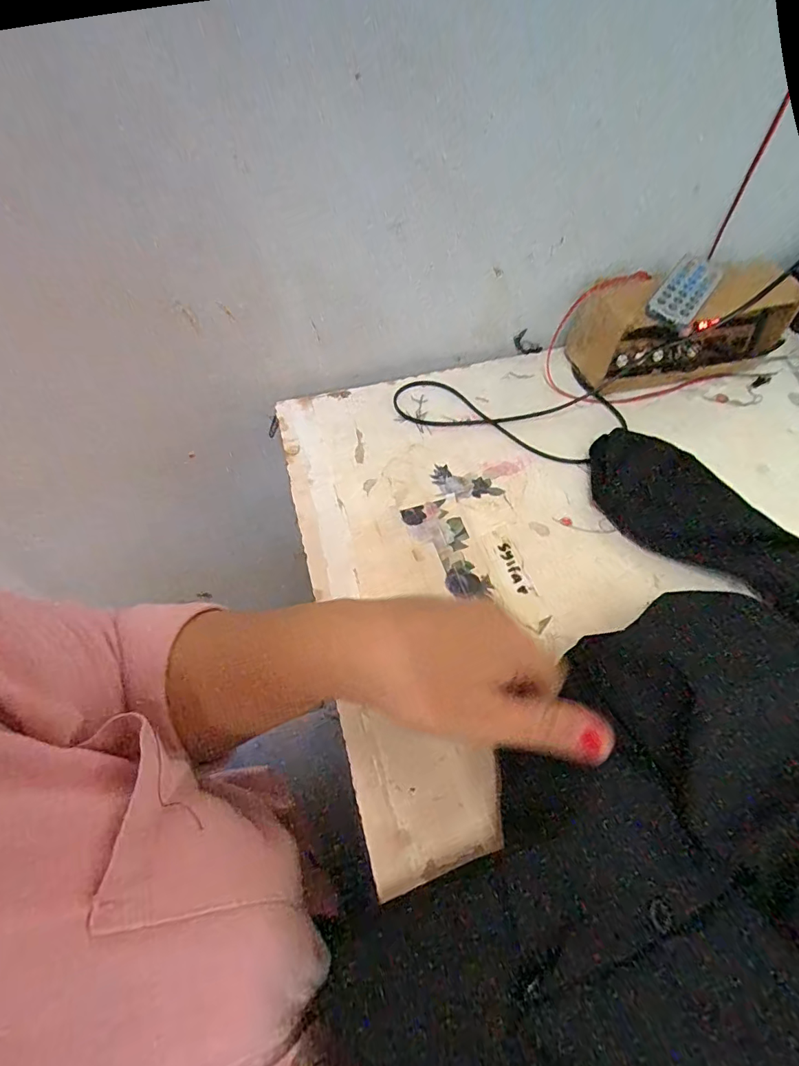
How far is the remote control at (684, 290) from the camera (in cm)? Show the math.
Edge pixels: (707, 260), (663, 325)
Real size across the view ≈ 6.9 cm
Apparent size = sqrt((707 - 663)^2 + (325 - 260)^2) = 78 px
Focal length ≈ 480 px
Depth = focal length * real size / apparent size = 480 * 6.9 / 78 = 42.5 cm
